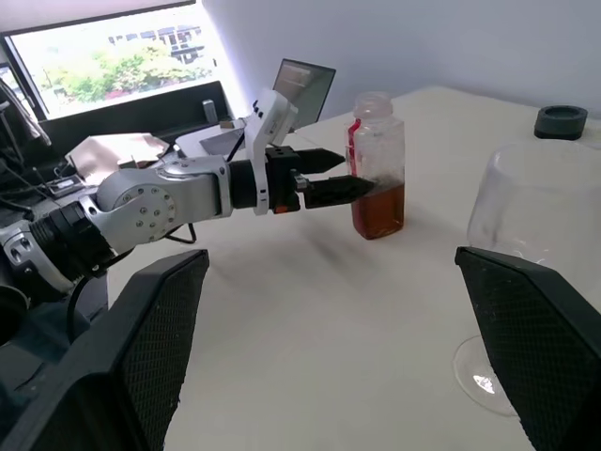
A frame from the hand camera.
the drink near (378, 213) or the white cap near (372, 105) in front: white cap
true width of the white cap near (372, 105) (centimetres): 3.4
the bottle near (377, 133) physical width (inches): 2.2
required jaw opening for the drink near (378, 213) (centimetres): 5.8
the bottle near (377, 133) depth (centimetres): 34.4
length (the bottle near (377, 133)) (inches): 6.2
